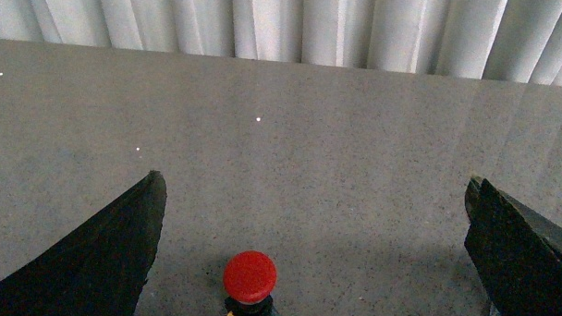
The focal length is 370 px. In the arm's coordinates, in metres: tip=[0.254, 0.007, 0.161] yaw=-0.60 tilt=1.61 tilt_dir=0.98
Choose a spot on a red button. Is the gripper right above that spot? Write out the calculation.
Red button: at (249, 280)
Spot straight below the gripper: below the picture
Error right in the picture ≈ -0.025 m
Error up in the picture ≈ 0.090 m
Picture right, in the arm's axes = (cos(yaw), sin(yaw)) = (cos(-0.60), sin(-0.60)) = (0.825, -0.565)
Picture up, in the arm's axes = (-sin(yaw), cos(yaw)) = (0.565, 0.825)
Move = error right · picture right + error up · picture up = -0.025 · (0.825, -0.565) + 0.090 · (0.565, 0.825) = (0.030, 0.088) m
Target = tip + move = (0.254, 0.007) + (0.030, 0.088) = (0.284, 0.095) m
Distance to move = √(0.030² + 0.088²) = 0.093 m
Lined up (within 0.02 m)? 0.093 ≥ 0.02, so no
